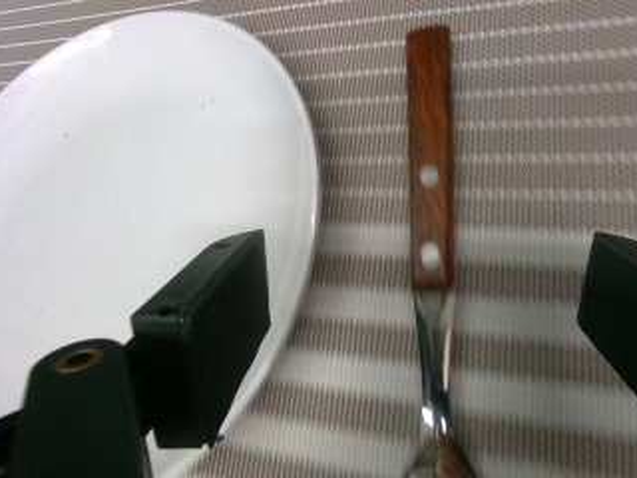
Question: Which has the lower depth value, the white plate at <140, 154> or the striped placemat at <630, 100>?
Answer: striped placemat

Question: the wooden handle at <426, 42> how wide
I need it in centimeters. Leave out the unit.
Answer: 1.3

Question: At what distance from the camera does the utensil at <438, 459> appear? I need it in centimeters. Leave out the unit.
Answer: 12.6

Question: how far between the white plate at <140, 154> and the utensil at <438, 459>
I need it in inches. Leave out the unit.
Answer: 6.7

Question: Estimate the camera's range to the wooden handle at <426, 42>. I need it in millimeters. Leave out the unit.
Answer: 154

